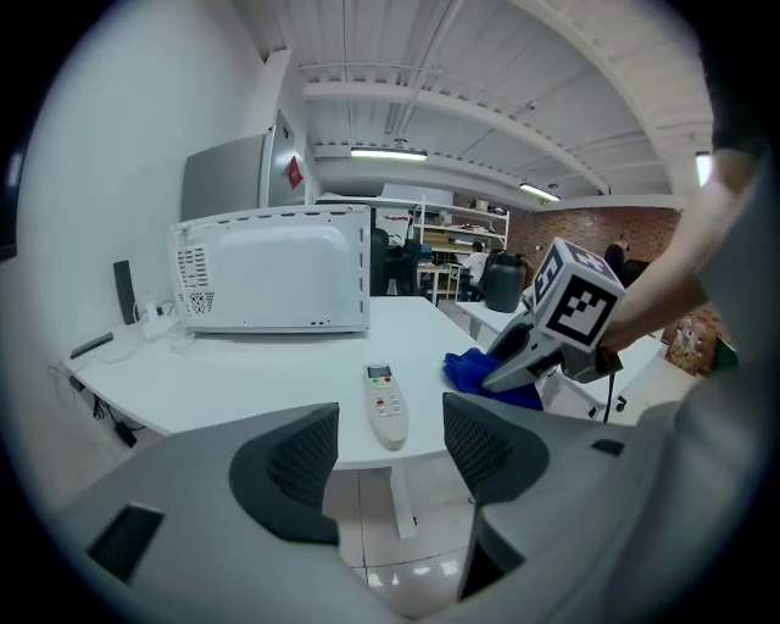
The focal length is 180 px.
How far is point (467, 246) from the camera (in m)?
3.393
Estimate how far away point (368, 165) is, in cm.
296.0
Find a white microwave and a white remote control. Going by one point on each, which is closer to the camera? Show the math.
White microwave: pixel (274, 269), depth ~ 28.7 cm
White remote control: pixel (386, 405), depth ~ 20.2 cm
Compare the depths: 20.2 < 28.7
Closer: white remote control
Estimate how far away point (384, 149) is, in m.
2.202
